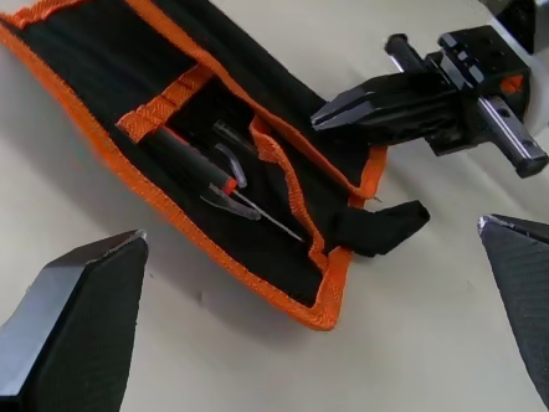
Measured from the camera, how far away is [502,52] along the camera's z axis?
0.764 feet

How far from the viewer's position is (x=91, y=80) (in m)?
0.186

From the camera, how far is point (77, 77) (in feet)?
0.595

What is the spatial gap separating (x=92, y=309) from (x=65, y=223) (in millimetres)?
88

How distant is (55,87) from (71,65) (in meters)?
0.033

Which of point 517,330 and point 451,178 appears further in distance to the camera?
point 451,178

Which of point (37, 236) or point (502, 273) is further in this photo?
point (37, 236)

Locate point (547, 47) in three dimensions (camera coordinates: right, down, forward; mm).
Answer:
(122, -71, 215)

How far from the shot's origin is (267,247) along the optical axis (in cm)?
18.5

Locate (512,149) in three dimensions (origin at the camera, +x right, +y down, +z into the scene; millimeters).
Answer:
(108, -26, 222)

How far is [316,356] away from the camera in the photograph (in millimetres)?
171

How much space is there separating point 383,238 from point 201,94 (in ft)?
0.335

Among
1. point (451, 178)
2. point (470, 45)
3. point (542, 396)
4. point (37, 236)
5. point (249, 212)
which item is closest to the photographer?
point (542, 396)

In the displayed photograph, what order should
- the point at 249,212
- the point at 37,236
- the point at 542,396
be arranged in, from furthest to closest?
the point at 249,212 > the point at 37,236 > the point at 542,396

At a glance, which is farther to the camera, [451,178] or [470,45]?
[451,178]

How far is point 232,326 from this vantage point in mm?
161

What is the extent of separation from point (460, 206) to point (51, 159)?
0.220 metres

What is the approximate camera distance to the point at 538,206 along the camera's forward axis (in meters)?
0.338

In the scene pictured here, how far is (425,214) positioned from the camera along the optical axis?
233 millimetres

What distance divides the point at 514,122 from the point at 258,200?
0.126 metres

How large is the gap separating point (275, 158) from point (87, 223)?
0.276 ft

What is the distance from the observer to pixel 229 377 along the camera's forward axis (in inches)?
5.91

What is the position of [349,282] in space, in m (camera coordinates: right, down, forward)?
(0.031, 0.031, 0.202)
